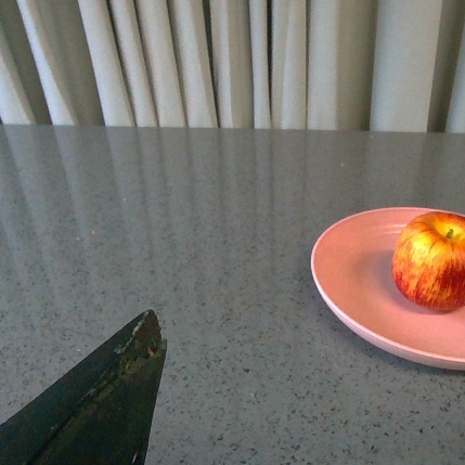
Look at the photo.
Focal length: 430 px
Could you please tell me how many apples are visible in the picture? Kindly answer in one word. One
From where this photo was taken, how far away is the plate at <361, 306>, in cm? Round it. Digits only. 33
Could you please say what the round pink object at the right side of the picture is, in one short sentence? It is a plate.
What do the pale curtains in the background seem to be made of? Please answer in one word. Fabric
